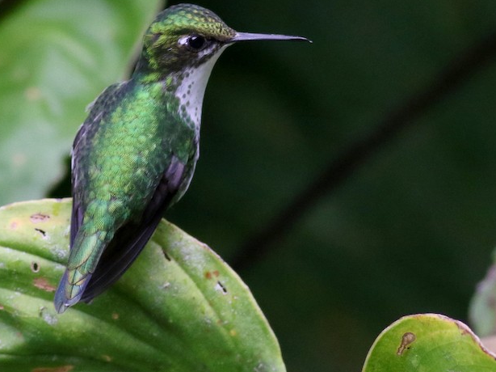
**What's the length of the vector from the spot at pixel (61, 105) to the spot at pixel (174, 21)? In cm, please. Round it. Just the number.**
10

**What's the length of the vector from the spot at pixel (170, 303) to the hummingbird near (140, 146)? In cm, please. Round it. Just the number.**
3

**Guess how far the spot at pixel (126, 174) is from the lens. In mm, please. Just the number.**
271

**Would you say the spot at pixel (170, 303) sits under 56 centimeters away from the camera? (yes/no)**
Yes

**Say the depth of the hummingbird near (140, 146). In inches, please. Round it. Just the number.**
11

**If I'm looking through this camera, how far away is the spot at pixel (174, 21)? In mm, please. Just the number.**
272

